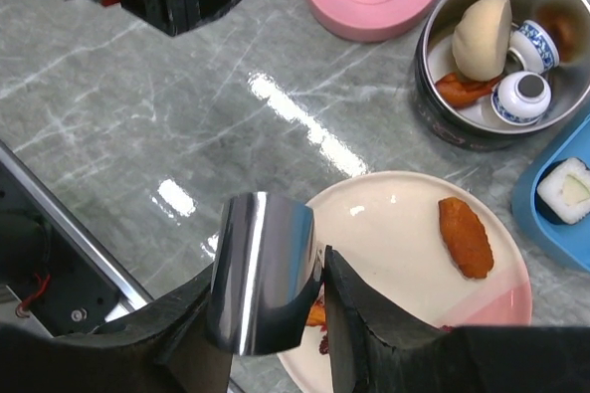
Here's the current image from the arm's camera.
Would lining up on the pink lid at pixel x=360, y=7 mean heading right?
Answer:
Yes.
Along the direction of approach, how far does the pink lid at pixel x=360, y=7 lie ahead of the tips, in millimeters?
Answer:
259 millimeters.
